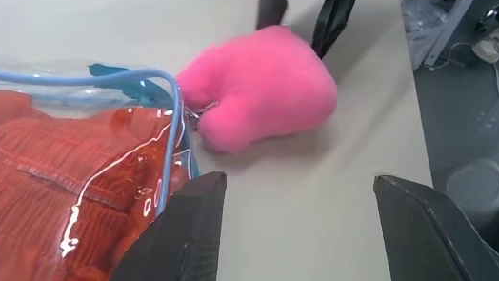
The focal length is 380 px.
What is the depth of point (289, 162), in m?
0.264
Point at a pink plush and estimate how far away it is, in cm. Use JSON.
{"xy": [270, 87], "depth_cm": 23.3}
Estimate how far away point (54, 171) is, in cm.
19.2
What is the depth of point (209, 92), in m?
0.249
